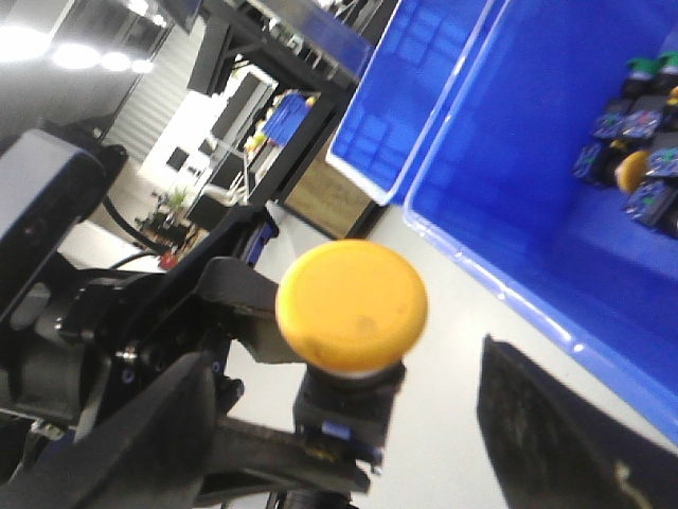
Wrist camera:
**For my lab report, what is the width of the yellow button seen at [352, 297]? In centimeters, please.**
3.7 cm.

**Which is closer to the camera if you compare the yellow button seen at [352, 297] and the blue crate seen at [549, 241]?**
The yellow button.

